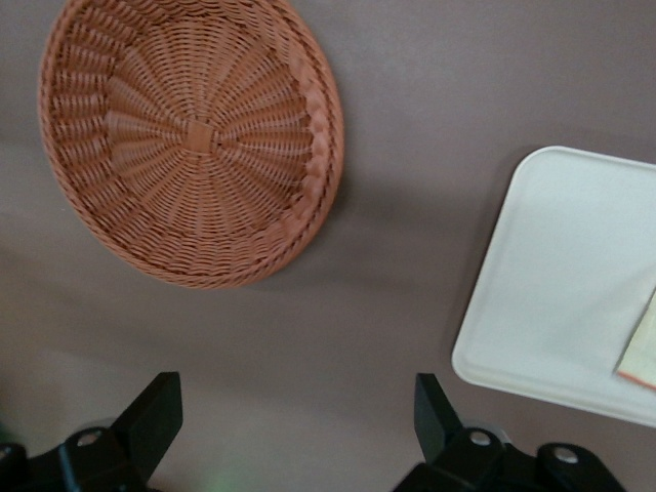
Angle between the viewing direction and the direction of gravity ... 20°
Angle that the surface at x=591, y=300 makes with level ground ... 0°
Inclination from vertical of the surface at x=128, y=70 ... 87°
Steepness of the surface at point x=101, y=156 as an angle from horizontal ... 54°
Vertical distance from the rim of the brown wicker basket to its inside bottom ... 4 cm
